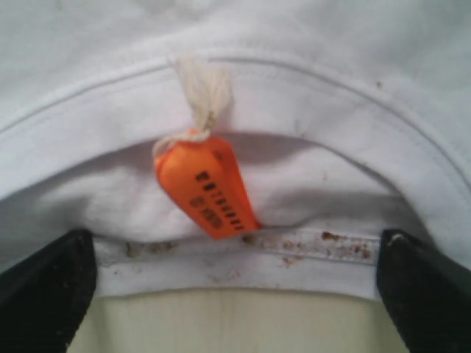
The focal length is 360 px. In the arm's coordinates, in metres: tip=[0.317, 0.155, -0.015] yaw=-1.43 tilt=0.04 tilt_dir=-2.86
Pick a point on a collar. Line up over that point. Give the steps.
Collar: pixel (243, 261)
Where the gripper would land: (239, 250)
Gap right in the picture: about 0.001 m
Gap up in the picture: about -0.006 m
Picture right, in the arm's axes = (cos(yaw), sin(yaw)) = (cos(-1.43), sin(-1.43)) = (0.140, -0.990)
Picture up, in the arm's axes = (-sin(yaw), cos(yaw)) = (0.990, 0.140)
Move = gap right * picture right + gap up * picture up = 0.001 * (0.140, -0.990) + (-0.006) * (0.990, 0.140) = (-0.006, -0.002) m
Target = tip + move = (0.317, 0.155) + (-0.006, -0.002) = (0.311, 0.153) m
Length of the move = sqrt((-0.006)^2 + (-0.002)^2) = 0.006 m
Lined up already (within 0.02 m)? 0.006 < 0.02, so yes
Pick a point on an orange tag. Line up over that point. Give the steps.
Orange tag: pixel (203, 184)
Where the gripper would land: (239, 250)
Gap right in the picture: about -0.010 m
Gap up in the picture: about 0.035 m
Picture right, in the arm's axes = (cos(yaw), sin(yaw)) = (cos(-1.43), sin(-1.43)) = (0.140, -0.990)
Picture up, in the arm's axes = (-sin(yaw), cos(yaw)) = (0.990, 0.140)
Move = gap right * picture right + gap up * picture up = -0.010 * (0.140, -0.990) + 0.035 * (0.990, 0.140) = (0.033, 0.015) m
Target = tip + move = (0.317, 0.155) + (0.033, 0.015) = (0.350, 0.170) m
Length of the move = sqrt(0.033^2 + 0.015^2) = 0.036 m
Lined up already (within 0.02 m)? 0.036 >= 0.02, so no
